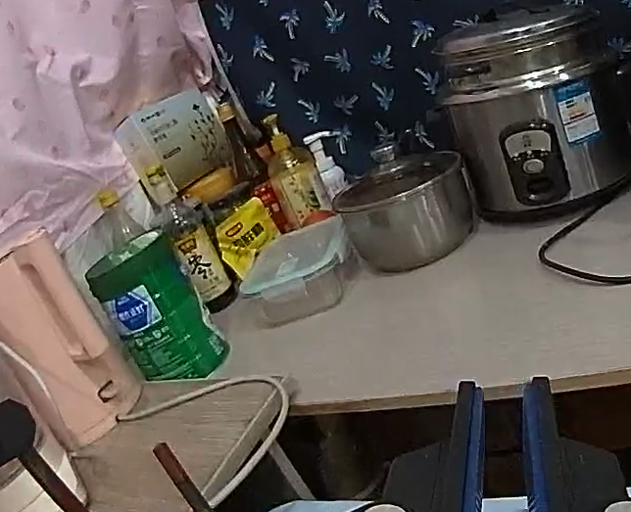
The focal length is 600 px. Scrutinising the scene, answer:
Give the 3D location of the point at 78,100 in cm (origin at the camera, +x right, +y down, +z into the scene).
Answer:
(-42.1, -25.4, 96.7)

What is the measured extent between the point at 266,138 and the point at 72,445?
0.653 metres

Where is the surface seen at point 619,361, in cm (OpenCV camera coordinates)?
(24.5, 8.9, 44.8)

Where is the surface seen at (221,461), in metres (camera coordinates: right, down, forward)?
(-0.095, 0.186, 0.539)

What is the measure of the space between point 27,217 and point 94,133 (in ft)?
0.767

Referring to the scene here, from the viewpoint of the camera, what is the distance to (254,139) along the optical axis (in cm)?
112.4

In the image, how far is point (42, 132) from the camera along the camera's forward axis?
872 millimetres

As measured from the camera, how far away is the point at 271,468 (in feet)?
2.132

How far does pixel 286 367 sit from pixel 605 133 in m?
0.486

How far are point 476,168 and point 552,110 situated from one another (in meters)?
0.137

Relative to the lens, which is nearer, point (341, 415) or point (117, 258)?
point (341, 415)

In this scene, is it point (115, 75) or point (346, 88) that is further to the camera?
point (346, 88)

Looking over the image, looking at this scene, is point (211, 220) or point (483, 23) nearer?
point (483, 23)

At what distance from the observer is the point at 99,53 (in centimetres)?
98.3

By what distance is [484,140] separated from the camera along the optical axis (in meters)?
0.737

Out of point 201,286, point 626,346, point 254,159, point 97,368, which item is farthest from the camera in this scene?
point 254,159

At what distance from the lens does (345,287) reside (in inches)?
33.11

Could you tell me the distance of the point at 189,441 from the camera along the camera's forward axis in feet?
1.953

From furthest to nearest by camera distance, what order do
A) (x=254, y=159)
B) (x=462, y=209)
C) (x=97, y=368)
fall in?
(x=254, y=159), (x=462, y=209), (x=97, y=368)

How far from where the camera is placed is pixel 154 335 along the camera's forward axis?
2.444 feet

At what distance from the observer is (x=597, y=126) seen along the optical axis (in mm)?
681

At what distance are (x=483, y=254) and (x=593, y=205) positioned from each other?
159mm

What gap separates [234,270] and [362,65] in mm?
440
